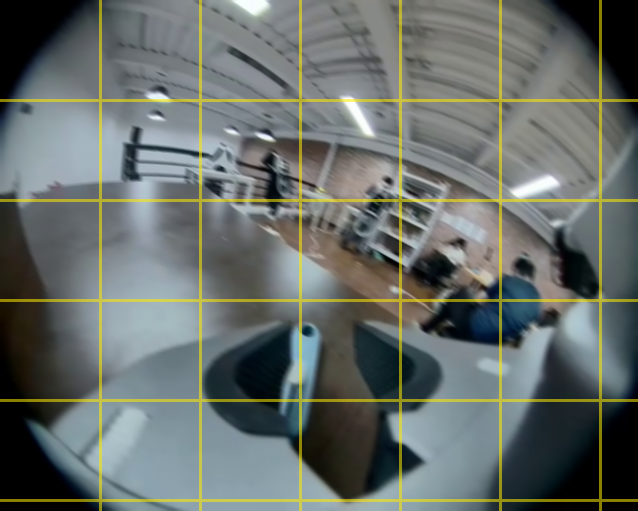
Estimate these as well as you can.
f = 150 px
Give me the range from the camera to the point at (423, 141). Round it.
roughly 2.7m
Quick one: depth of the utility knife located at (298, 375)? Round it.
roughly 0.1m
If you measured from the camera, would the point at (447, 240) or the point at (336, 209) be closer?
the point at (447, 240)
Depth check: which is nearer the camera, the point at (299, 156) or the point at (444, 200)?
the point at (444, 200)
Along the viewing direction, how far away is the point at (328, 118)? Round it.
roughly 2.9m
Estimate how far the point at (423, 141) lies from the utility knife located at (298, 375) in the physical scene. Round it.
roughly 4.5m
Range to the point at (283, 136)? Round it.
roughly 4.5m
